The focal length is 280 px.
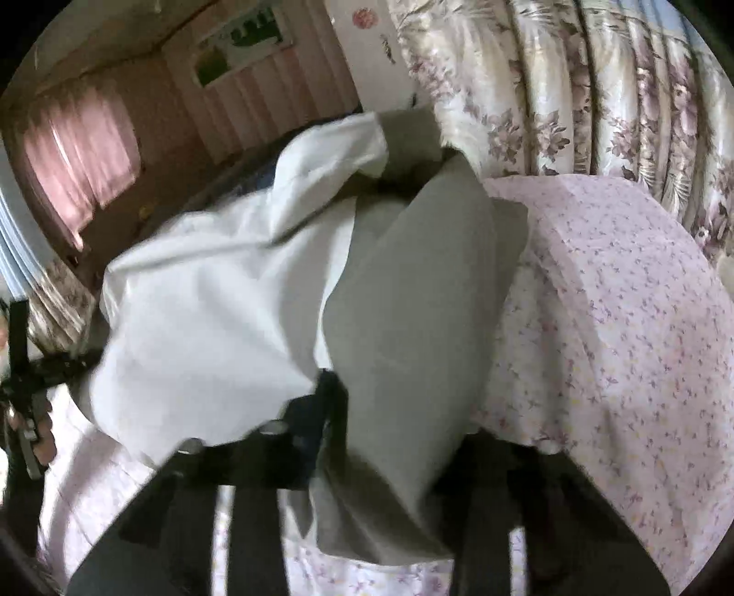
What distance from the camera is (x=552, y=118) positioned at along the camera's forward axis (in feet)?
0.714

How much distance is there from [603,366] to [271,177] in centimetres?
149.2

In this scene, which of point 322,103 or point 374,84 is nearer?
point 374,84

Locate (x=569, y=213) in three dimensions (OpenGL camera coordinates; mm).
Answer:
(186, 81, -204)

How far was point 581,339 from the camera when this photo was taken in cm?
12.9

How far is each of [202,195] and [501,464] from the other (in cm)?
224.0

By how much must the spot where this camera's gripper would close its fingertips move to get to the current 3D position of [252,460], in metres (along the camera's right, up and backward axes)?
(-0.032, -0.006, 0.068)

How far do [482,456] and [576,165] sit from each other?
1.189 feet

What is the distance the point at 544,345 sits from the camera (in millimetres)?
136

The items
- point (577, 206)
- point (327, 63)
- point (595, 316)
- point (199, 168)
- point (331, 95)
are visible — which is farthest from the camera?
point (199, 168)

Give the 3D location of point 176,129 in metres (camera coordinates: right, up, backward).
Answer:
(-2.325, 2.092, -2.353)

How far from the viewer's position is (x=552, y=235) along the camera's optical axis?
0.628 ft

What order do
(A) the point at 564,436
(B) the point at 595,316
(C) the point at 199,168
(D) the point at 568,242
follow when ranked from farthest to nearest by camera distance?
(C) the point at 199,168 → (D) the point at 568,242 → (B) the point at 595,316 → (A) the point at 564,436

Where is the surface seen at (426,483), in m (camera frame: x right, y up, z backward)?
(0.018, -0.056, -0.073)

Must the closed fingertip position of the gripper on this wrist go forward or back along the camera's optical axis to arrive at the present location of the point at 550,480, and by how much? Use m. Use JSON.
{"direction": "back", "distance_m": 0.080}

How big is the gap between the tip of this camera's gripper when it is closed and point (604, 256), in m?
0.198

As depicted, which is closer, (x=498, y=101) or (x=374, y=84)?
(x=498, y=101)

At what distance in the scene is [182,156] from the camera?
2.523m

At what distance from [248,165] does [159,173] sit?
1.492 metres

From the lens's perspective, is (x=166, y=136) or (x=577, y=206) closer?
(x=577, y=206)

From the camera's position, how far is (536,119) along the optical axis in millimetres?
229

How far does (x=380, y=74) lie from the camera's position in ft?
5.632

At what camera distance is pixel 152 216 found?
2054mm

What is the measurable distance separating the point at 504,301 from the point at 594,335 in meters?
0.064

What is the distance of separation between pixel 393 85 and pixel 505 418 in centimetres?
244.1

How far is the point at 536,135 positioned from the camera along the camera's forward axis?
0.802 ft

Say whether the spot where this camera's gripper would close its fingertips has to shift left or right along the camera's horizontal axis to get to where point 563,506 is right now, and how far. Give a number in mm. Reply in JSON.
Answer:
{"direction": "right", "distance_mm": 45}
